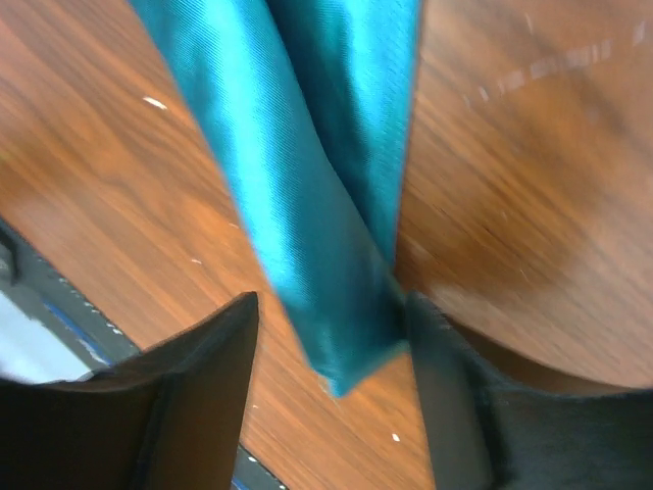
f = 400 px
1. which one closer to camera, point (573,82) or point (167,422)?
point (167,422)
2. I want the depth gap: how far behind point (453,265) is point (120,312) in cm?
17.0 cm
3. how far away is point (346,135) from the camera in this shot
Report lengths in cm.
14.2 cm
